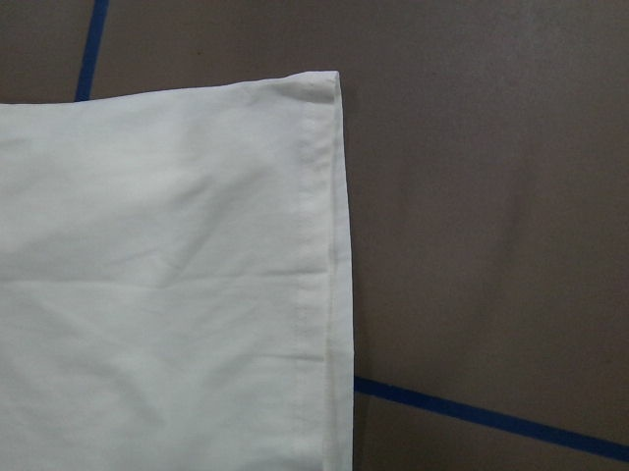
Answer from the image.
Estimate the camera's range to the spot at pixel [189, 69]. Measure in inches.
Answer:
12
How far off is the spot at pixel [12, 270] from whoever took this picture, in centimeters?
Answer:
31
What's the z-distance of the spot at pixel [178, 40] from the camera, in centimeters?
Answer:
30
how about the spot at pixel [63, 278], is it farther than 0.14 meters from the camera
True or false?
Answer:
True.
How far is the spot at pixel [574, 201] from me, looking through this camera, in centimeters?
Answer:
27
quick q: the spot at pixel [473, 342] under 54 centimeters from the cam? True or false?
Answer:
True.
